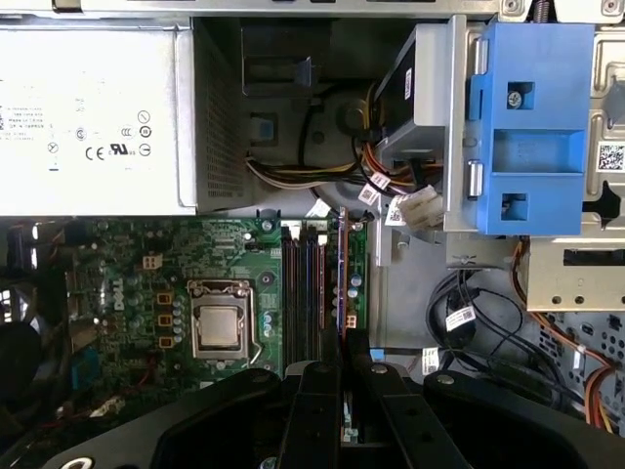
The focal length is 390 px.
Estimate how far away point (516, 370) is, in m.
0.297
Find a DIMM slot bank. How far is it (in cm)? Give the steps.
Pixel: (312, 283)
Edges: (283, 293), (324, 293)
Size in the image = 324 - 283 = 41 px
True size ~ 3.3 cm
Depth = focal length * true size / size in the image = 390 * 3.3 / 41 = 31.4 cm
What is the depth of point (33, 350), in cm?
23.5
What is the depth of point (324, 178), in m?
0.305
